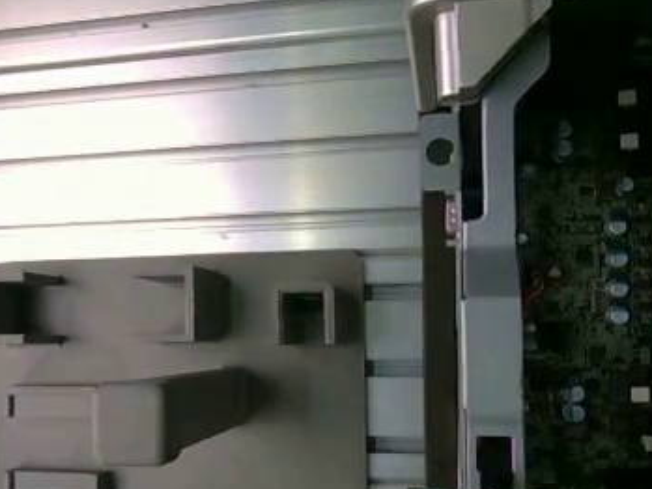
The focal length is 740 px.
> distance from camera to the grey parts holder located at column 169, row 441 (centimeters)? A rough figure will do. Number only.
26
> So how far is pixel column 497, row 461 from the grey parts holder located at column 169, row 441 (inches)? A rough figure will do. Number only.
5
